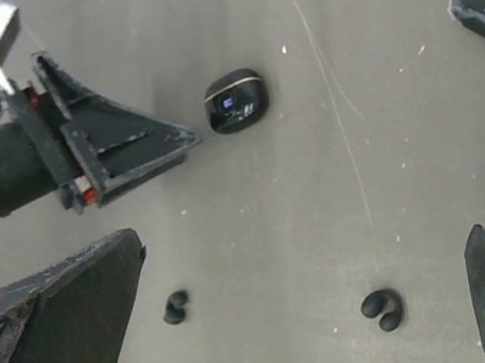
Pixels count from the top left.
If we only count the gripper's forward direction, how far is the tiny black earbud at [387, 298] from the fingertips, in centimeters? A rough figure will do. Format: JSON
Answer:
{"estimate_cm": 8}
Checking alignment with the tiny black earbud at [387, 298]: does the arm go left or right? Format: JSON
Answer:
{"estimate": "right"}
